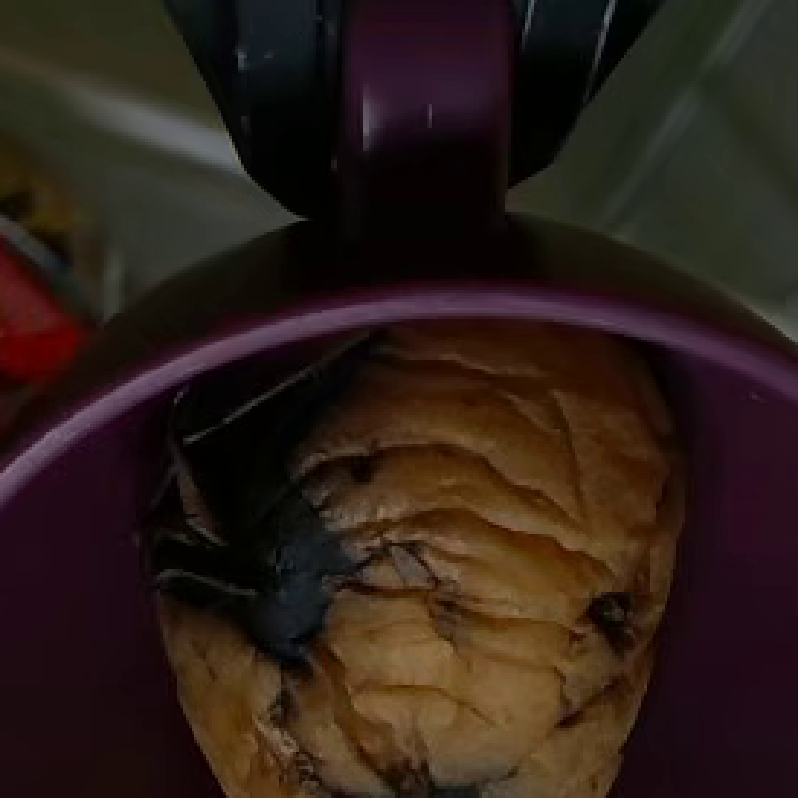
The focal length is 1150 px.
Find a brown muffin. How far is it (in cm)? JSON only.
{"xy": [413, 544], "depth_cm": 10.2}
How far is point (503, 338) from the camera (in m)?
0.103
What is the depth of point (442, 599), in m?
0.101
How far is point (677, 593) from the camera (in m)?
0.139
